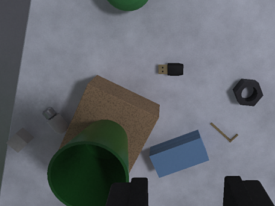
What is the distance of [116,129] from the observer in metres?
0.330

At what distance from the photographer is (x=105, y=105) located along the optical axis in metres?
0.347

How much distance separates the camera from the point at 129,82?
0.388m

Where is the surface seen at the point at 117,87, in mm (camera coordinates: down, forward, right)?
(-20, 378, -25)

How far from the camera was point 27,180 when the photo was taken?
0.448m

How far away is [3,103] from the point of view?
139.8 centimetres

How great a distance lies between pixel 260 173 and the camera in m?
0.412

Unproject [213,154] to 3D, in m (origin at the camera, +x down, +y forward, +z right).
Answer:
(0.075, 0.409, 0.111)

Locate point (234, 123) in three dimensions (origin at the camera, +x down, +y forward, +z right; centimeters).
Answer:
(2.9, 39.2, 13.6)

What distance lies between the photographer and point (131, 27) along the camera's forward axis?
365 mm

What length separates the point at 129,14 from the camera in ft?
1.183

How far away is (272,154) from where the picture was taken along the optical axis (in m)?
0.401

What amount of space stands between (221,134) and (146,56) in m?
0.152
